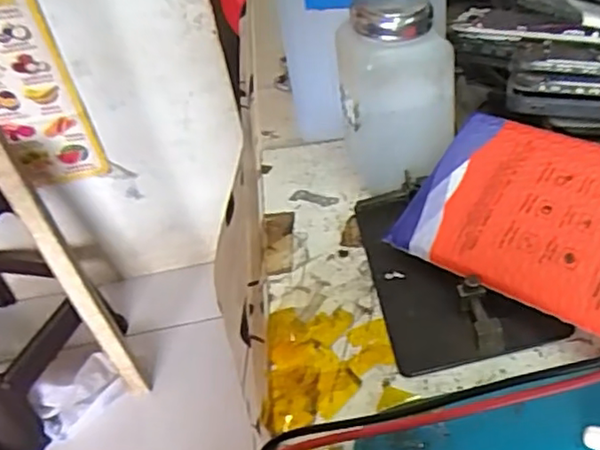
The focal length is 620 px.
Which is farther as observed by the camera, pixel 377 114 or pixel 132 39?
pixel 132 39

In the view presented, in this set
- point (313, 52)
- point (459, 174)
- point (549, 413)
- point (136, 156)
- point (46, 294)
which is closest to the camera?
point (549, 413)

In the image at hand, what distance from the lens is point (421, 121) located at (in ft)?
1.069

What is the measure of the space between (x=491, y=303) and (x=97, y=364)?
130.1cm

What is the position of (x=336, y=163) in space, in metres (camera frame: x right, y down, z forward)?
(0.024, -0.037, 0.379)

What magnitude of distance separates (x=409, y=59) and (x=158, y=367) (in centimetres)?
137.4

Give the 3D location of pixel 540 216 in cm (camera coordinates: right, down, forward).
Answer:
(10.7, -0.4, 26.3)

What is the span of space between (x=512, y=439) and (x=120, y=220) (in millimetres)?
1515

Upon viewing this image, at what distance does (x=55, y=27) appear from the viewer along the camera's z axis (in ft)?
4.480

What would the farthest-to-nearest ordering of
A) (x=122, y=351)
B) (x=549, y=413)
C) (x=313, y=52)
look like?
1. (x=122, y=351)
2. (x=313, y=52)
3. (x=549, y=413)

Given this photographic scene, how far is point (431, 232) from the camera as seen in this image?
0.935ft

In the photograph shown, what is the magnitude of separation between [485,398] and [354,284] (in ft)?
0.349

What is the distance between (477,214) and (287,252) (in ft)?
0.328

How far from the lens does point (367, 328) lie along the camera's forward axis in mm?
275

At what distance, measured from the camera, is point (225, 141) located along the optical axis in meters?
1.514

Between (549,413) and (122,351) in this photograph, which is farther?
(122,351)

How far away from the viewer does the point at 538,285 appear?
24.9 cm

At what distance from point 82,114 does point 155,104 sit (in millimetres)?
148

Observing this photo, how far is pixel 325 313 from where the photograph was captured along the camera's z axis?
0.288 m

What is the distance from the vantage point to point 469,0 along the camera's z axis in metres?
0.428

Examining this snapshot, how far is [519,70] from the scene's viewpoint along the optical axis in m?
0.323

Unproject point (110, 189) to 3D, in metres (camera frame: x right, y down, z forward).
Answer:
(-0.423, -0.083, 1.607)

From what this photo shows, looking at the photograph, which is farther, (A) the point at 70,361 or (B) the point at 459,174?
(A) the point at 70,361
